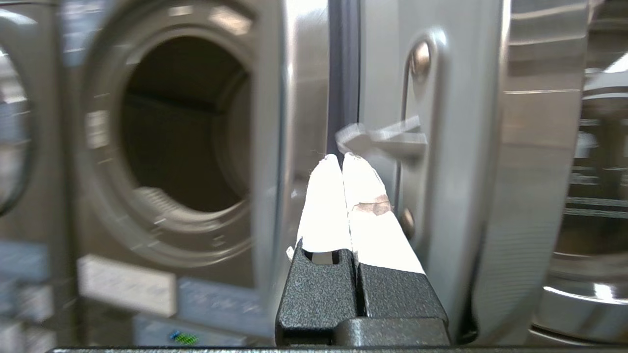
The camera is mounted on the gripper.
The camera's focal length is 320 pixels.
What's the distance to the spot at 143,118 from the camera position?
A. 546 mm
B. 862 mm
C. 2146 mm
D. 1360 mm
B
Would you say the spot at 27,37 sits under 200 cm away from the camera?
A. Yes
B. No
A
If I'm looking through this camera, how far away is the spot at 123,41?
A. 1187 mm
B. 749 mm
B
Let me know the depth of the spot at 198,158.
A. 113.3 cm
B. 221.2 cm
A
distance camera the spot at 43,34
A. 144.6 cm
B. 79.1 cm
B
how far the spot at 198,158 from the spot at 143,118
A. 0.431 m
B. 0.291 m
B
